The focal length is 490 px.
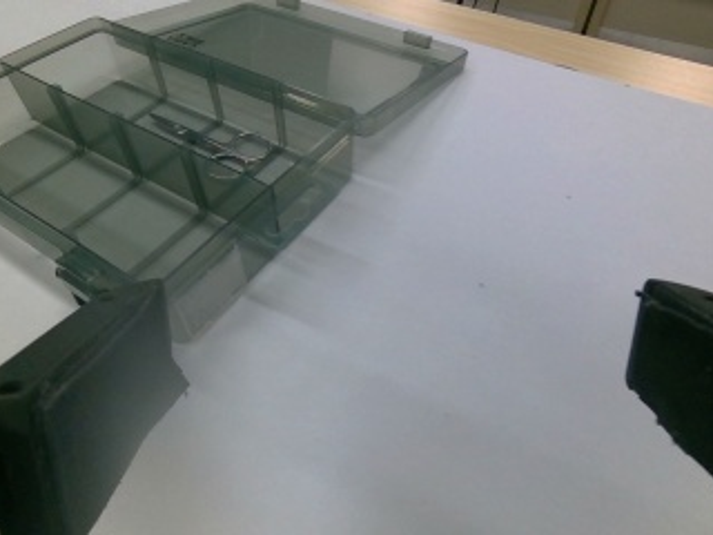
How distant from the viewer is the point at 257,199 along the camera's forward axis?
0.626ft

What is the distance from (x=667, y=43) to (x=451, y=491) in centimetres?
145.5

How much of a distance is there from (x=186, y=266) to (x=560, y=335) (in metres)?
0.15

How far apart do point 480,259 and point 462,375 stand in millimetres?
61

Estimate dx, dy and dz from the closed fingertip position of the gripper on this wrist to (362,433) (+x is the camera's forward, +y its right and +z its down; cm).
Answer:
(6.1, -0.7, 5.3)

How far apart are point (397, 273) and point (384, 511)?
0.10 m

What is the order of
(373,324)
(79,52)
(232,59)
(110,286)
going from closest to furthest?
1. (110,286)
2. (373,324)
3. (79,52)
4. (232,59)

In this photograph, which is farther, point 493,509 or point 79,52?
point 79,52

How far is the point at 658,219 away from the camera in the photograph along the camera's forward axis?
0.24 m

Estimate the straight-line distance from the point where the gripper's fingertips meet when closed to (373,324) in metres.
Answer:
0.09

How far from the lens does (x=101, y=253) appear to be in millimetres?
226

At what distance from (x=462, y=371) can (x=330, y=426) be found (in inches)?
2.17

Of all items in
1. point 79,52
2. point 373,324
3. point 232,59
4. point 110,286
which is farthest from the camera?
point 232,59

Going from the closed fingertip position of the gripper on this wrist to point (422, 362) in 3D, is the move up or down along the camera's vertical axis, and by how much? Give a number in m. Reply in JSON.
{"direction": "down", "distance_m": 0.031}

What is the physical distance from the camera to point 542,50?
1.278 ft

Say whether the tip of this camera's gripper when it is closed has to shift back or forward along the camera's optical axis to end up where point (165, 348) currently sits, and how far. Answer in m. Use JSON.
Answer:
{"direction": "back", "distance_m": 0.025}

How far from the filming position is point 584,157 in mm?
270

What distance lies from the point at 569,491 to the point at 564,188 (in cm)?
15.5

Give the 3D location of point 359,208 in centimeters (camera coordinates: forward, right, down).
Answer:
(24.6, 0.2, -3.0)

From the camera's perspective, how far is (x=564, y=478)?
16.3 centimetres

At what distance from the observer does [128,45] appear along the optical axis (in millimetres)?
297

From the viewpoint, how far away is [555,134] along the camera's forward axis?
0.28m

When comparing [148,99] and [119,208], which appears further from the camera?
[148,99]

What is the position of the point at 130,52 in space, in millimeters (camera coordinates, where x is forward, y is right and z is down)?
(299, -141, -134)

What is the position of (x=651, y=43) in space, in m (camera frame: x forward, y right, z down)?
(1.223, 0.751, -0.570)

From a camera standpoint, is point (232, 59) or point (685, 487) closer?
point (685, 487)

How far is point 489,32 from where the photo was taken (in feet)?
1.35
